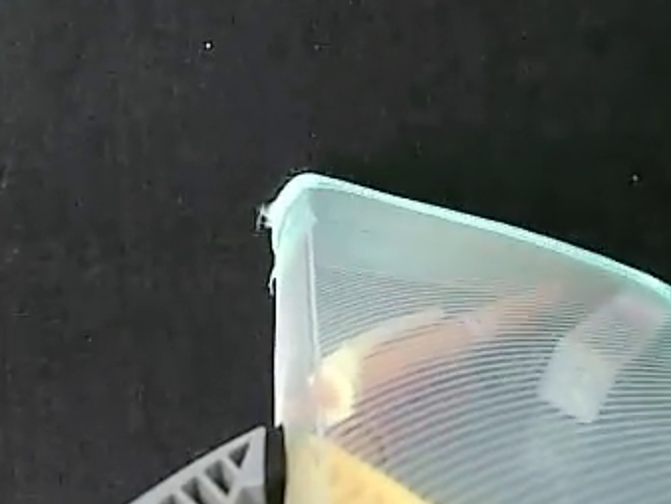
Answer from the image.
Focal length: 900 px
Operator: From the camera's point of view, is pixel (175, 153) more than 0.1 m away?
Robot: yes
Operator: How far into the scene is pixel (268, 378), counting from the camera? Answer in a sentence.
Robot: In this image, the depth of pixel (268, 378) is roughly 0.270 m.
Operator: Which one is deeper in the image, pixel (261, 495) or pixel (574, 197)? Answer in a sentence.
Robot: As for pixel (574, 197) and pixel (261, 495), the farther away is pixel (574, 197).
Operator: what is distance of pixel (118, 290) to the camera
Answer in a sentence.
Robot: Looking through the camera, pixel (118, 290) is about 0.273 m away.
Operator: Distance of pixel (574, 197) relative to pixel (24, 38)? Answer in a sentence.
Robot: As the crow flies, pixel (24, 38) to pixel (574, 197) is 0.172 m.
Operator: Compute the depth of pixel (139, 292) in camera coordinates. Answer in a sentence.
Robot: Seen from the camera, pixel (139, 292) lies at a depth of 0.273 m.
